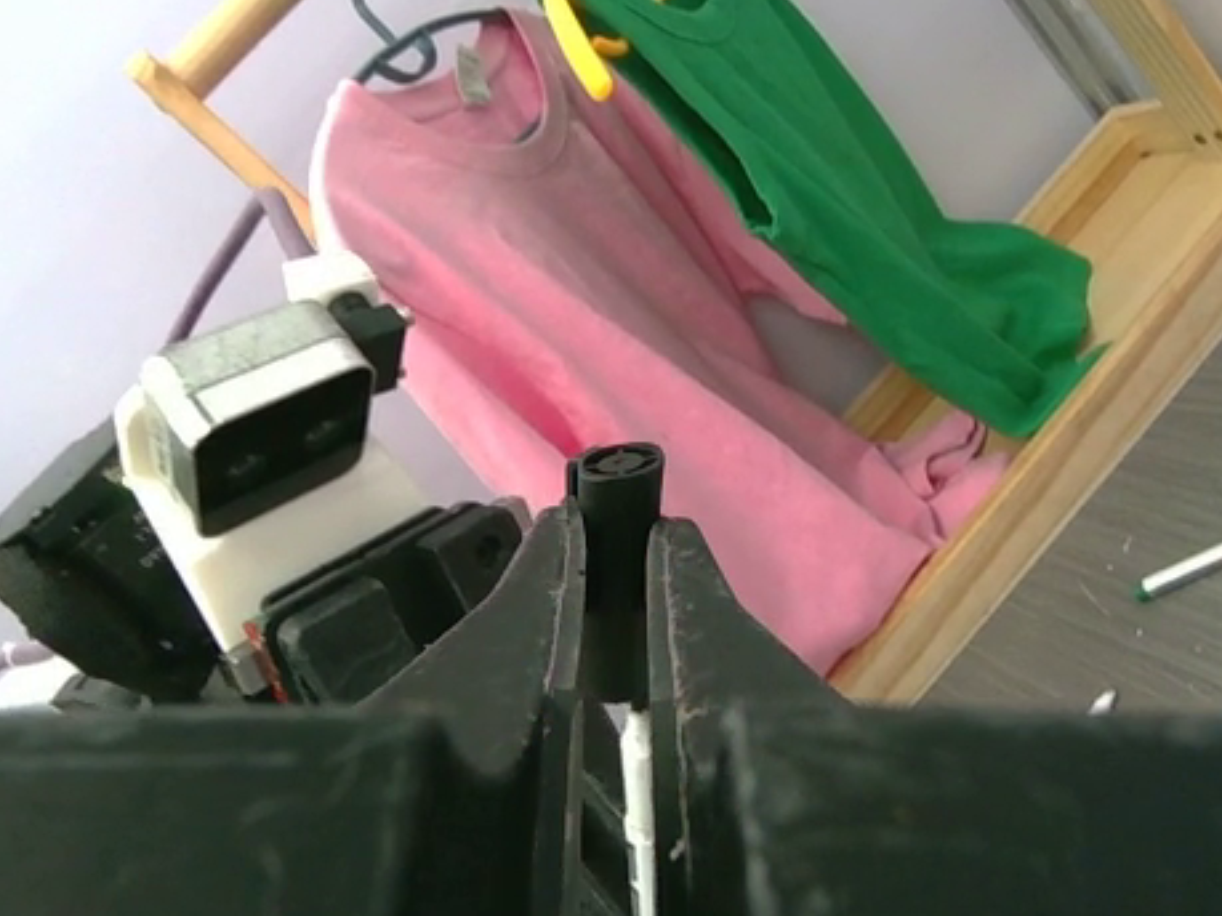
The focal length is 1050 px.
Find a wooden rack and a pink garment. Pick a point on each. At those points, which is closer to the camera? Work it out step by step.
Wooden rack: at (1191, 193), depth ≈ 80.0 cm
Pink garment: at (571, 259), depth ≈ 61.9 cm
Depths: 61.9 < 80.0
Answer: pink garment
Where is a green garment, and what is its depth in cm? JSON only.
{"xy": [752, 121], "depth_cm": 59.8}
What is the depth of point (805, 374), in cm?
85.2
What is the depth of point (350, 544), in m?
0.24
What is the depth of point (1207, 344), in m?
0.67
